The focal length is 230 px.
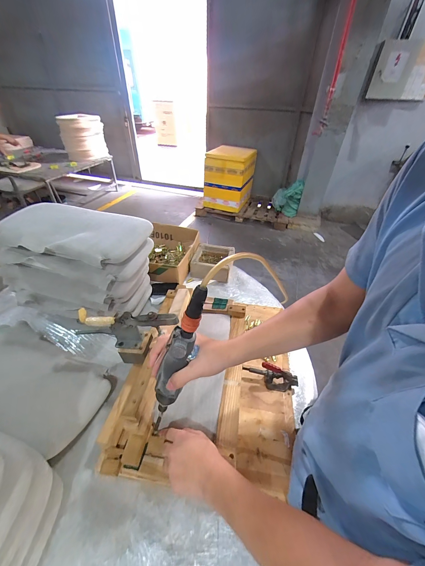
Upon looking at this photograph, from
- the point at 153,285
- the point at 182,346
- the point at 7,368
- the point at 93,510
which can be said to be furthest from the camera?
the point at 153,285

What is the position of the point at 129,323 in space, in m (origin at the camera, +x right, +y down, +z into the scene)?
(-0.201, 0.098, 0.564)

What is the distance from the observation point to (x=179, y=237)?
1.106 m

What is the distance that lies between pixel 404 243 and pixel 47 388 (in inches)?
29.83

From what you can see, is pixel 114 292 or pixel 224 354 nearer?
pixel 224 354

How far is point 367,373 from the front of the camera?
10.91 inches

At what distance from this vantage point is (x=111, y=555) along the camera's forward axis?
0.410 meters

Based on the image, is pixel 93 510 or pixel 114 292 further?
pixel 114 292

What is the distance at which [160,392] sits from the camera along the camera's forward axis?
41.1cm

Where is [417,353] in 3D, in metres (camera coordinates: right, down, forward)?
(0.172, 0.059, 0.195)

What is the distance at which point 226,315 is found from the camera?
768 mm

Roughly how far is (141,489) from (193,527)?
122mm

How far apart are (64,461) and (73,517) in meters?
0.106

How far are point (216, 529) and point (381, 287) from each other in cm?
52.6

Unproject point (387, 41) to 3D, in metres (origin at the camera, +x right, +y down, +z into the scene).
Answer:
(1.324, -1.830, 1.770)

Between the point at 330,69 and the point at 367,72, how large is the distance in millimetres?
285

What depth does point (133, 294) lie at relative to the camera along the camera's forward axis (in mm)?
763

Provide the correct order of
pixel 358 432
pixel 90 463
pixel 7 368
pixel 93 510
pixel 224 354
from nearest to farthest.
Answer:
pixel 358 432
pixel 224 354
pixel 93 510
pixel 90 463
pixel 7 368

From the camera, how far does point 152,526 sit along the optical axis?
440 mm

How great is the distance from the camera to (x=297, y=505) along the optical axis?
39.4 cm

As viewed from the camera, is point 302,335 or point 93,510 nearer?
point 302,335

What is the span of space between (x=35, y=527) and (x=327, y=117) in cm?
277.0

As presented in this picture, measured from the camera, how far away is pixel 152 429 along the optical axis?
51.0cm
